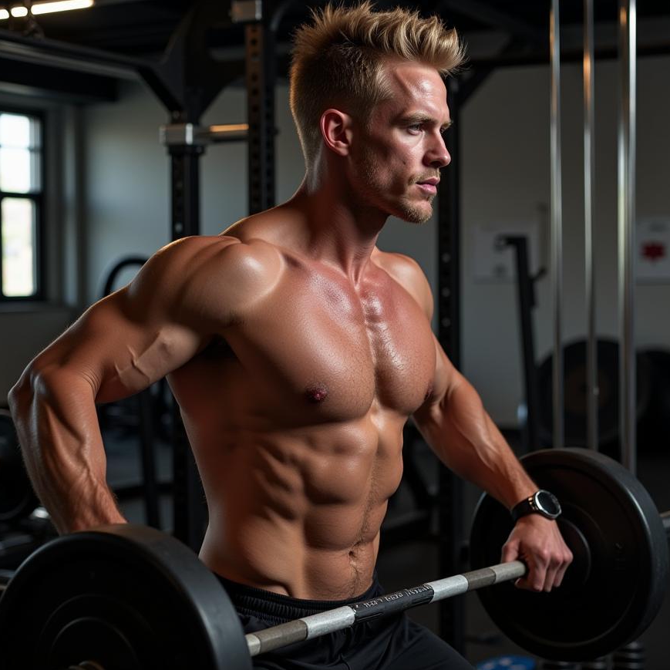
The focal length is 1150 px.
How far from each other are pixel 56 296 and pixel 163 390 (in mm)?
2769

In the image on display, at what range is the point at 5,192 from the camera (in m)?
10.0

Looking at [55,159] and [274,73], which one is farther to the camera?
[55,159]

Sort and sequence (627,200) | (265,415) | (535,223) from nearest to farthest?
1. (265,415)
2. (627,200)
3. (535,223)

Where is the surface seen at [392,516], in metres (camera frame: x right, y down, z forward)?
(0.30, 0.94, 5.94)

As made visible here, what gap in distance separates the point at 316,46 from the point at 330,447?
2.07ft

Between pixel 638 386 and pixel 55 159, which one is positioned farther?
pixel 55 159

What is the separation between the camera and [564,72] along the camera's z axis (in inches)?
344

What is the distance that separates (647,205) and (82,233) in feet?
16.9

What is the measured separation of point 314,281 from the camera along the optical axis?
175cm

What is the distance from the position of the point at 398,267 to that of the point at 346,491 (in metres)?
0.43

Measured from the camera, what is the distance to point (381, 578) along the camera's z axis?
4818 mm

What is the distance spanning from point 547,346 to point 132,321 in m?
7.49

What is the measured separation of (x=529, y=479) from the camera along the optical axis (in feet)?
6.59

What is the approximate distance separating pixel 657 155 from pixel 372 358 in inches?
277

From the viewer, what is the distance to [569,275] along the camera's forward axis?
875 cm

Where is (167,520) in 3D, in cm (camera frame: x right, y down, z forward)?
(-91, 101, 625)

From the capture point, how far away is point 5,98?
9.87m

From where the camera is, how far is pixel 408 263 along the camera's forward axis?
2.01 meters

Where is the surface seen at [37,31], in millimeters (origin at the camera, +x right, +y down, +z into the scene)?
(-694, -708, 2694)

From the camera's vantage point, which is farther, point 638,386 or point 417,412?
point 638,386

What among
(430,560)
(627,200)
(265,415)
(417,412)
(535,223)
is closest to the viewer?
(265,415)

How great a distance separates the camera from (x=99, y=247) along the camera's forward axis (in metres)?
10.6
